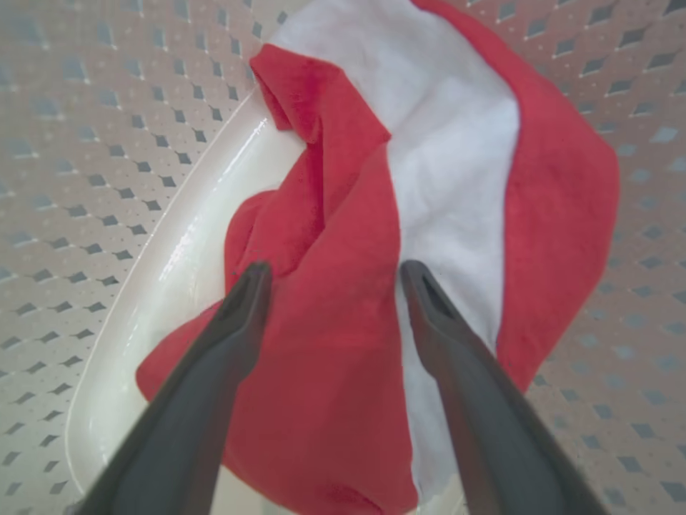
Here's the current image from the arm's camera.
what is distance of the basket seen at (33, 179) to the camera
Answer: 9.9 cm.
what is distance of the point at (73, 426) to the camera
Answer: 15.3 cm.
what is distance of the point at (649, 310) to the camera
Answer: 12.6 cm.
